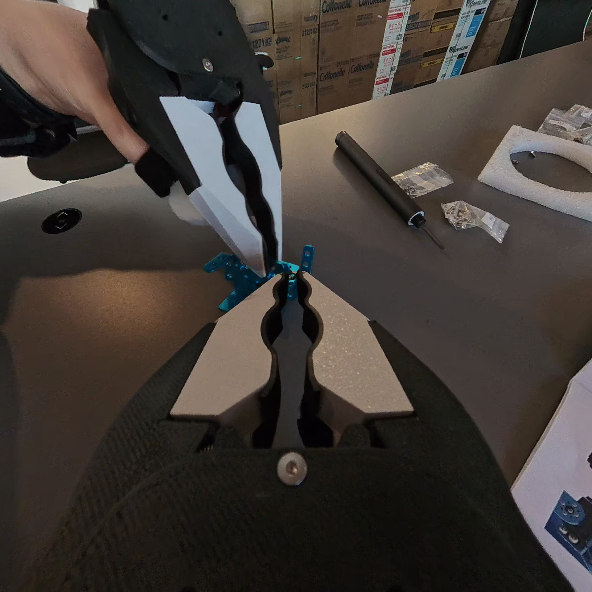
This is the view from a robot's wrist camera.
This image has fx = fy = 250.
the spot at (367, 398) vs the spot at (393, 24), which is further away
Answer:
the spot at (393, 24)
Measure the spot at (530, 370) to the spot at (520, 201), straight line. [metres]
Answer:
0.181 m
What distance separates the spot at (520, 201) from the camera? [metres]
Answer:
0.246 m
How much distance separates the camera from the spot at (530, 370)? [metres]
Answer:
0.159 m
